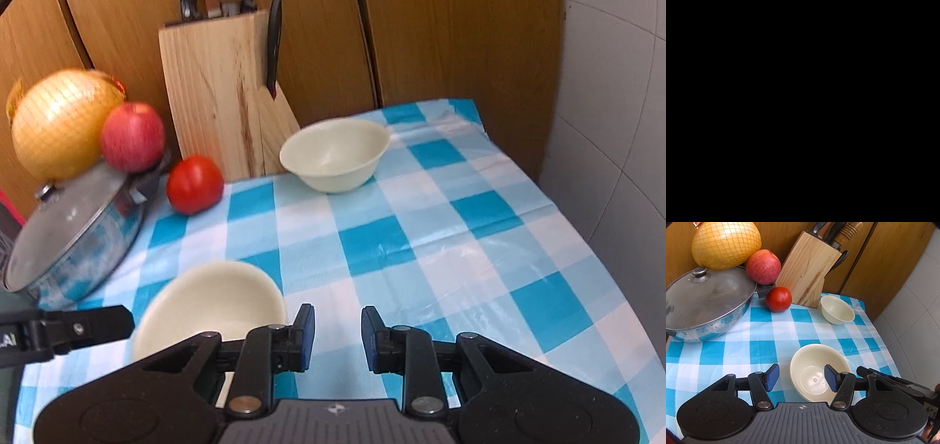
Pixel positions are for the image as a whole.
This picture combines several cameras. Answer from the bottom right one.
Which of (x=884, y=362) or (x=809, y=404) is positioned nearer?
(x=809, y=404)

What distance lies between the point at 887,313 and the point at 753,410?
81.3 centimetres

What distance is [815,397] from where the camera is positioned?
0.217 meters

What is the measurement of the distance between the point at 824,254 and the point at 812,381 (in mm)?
292

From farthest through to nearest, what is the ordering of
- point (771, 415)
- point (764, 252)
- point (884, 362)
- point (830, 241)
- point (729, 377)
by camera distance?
point (884, 362) > point (830, 241) > point (764, 252) > point (729, 377) > point (771, 415)

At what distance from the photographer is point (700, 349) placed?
0.680 ft

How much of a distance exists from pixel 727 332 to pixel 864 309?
0.554m

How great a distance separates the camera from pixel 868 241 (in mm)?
301

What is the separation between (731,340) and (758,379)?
0.200m

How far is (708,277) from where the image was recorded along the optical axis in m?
0.196

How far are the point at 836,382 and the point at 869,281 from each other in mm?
525

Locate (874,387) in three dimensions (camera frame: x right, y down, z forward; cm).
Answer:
(4.8, 3.4, 7.2)

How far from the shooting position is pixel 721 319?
183 millimetres

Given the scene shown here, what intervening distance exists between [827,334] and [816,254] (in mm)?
213

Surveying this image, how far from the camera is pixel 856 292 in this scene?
1.662 feet

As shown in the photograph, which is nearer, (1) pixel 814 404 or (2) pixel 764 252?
(1) pixel 814 404

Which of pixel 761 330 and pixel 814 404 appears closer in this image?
pixel 814 404

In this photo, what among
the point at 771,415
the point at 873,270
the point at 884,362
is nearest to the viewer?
the point at 771,415

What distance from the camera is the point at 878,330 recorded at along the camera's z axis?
0.717 m

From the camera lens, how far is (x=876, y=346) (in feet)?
1.253

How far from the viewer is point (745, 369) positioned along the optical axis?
0.721ft

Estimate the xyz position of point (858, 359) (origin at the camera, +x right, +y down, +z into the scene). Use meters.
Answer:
(0.148, 0.060, 0.318)

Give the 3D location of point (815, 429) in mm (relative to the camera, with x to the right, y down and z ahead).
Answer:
(5, 39, 44)
